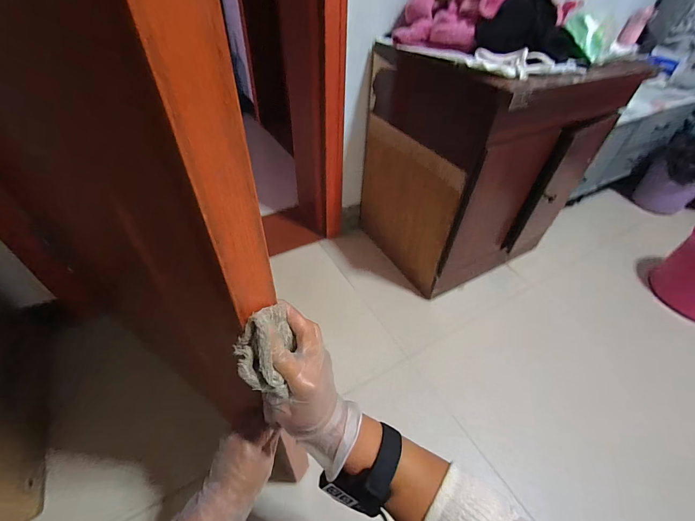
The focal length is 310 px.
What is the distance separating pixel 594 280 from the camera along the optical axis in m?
1.317

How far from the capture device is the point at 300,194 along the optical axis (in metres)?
1.412

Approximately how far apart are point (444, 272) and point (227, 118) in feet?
3.225

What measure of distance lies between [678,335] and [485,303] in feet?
2.217

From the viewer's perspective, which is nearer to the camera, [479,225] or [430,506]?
[430,506]

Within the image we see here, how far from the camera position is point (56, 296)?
895 millimetres

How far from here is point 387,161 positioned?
1096mm

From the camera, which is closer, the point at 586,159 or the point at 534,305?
the point at 586,159

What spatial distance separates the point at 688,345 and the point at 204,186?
5.301ft

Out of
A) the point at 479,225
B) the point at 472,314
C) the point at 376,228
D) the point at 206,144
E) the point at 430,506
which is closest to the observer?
the point at 206,144

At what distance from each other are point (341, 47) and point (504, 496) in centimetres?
123.7

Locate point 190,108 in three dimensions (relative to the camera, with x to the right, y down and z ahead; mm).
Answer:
(-77, -74, 153)

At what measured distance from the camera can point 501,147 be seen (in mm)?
812

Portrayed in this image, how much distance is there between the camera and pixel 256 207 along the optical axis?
0.724ft

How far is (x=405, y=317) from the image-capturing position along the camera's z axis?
110.5 cm

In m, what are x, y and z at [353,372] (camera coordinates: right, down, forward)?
(0.018, 0.350, 0.974)

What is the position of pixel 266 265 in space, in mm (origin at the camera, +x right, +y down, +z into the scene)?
(-67, 4, 258)

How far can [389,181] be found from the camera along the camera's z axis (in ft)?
3.749

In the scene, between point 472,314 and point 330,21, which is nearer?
point 330,21

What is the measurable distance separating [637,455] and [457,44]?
984 mm

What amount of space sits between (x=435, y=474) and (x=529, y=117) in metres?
0.814

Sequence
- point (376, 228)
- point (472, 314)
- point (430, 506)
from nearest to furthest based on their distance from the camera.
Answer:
1. point (430, 506)
2. point (472, 314)
3. point (376, 228)

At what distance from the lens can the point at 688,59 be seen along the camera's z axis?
1.430 meters
